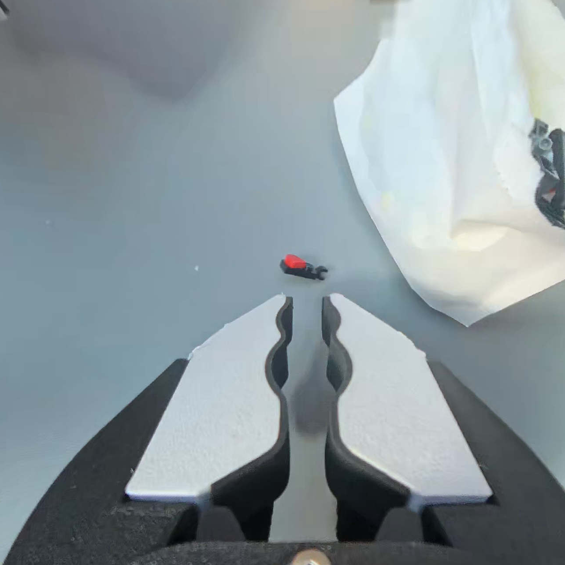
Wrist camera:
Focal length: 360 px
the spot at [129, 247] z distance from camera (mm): 169
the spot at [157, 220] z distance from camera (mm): 174
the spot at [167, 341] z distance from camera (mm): 158
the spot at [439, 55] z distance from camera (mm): 135
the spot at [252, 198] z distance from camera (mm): 181
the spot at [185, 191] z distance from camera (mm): 179
